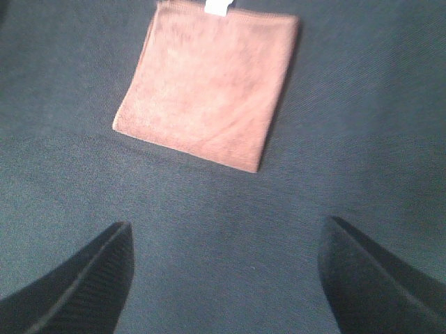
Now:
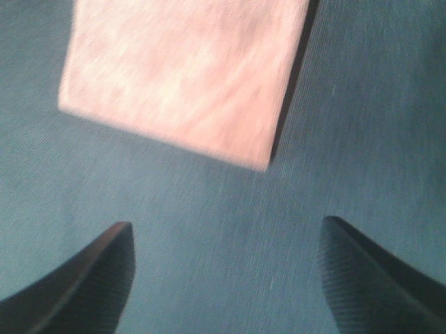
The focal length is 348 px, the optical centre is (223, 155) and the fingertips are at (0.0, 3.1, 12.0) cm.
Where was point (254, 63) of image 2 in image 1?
[251, 105]
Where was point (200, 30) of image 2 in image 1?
[219, 85]
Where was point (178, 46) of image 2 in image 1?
[203, 93]
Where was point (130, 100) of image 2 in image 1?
[165, 124]
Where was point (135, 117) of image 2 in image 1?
[167, 135]
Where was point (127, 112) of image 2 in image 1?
[162, 131]
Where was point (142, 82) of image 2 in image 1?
[176, 113]
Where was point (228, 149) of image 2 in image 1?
[230, 157]
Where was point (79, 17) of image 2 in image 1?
[138, 73]
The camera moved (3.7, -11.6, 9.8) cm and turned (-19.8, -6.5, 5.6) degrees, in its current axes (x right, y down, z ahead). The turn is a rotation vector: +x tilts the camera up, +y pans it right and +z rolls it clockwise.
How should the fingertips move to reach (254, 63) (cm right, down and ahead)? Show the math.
In image 1: (251, 105)
Lens distortion: small
Corrected for the turn = (251, 105) rotated by (19.8, 6.5, -5.6) degrees = (285, -37)
Shift in y = -37 - 63 = -100 px
Pixels from centre = -37 - 155 = -192 px
Depth = (focal length · move down - pixels from centre · move ahead) / shift = (348 · (-11.6) - (-192) · 9.8) / (-100) = (-4036.8 - (-1881.6)) / (-100) = -2155.2 / (-100) = 21.6 cm
Right of the camera = (x - centre x) · depth / focal length = (254 - 223) · 21.6 / 348 = 1.9 cm
Down from the camera = (y - centre y) · depth / focal length = (63 - 155) · 21.6 / 348 = -5.7 cm
Offset = (right, down, depth) - fingertips = (1.9, -5.7, 21.6) - (0.0, 3.1, 12.0) = (1.9, -8.8, 9.6) cm
Would the fingertips close on that exact spot? no
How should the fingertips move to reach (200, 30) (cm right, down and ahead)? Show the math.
In image 1: (219, 85)
Lens distortion: small
Corrected for the turn = (219, 85) rotated by (19.8, 6.5, -5.6) degrees = (247, -57)
Shift in y = -57 - 30 = -87 px
Pixels from centre = -57 - 155 = -212 px
Depth = (focal length · move down - pixels from centre · move ahead) / shift = (348 · (-11.6) - (-212) · 9.8) / (-87) = (-4036.8 - (-2077.6)) / (-87) = -1959.2 / (-87) = 22.5 cm
Right of the camera = (x - centre x) · depth / focal length = (200 - 223) · 22.5 / 348 = -1.5 cm
Down from the camera = (y - centre y) · depth / focal length = (30 - 155) · 22.5 / 348 = -8.1 cm
Offset = (right, down, depth) - fingertips = (-1.5, -8.1, 22.5) - (0.0, 3.1, 12.0) = (-1.5, -11.2, 10.5) cm
Would the fingertips close on that exact spot? no
